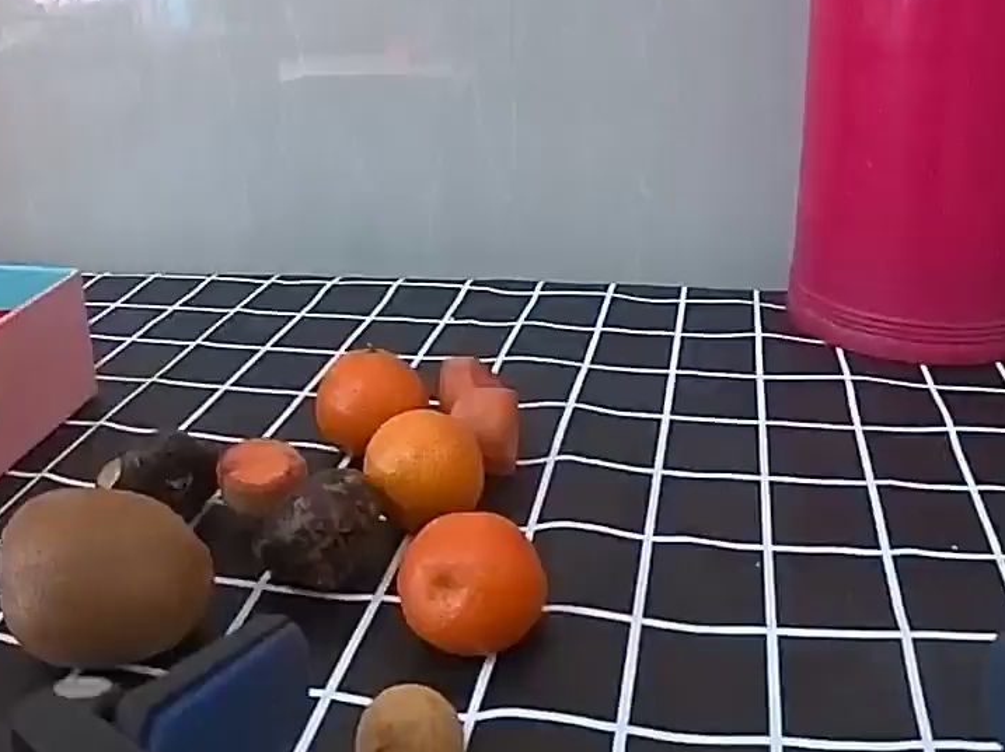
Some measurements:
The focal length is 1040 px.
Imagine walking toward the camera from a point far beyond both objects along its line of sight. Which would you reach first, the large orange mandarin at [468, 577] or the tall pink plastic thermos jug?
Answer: the tall pink plastic thermos jug
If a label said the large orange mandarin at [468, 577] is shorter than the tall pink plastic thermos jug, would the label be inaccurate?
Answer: no
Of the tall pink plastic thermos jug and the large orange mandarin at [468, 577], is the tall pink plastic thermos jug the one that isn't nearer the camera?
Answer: yes
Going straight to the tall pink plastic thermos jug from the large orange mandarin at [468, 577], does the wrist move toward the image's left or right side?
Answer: right
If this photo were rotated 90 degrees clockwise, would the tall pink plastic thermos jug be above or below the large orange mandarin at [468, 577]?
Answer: below
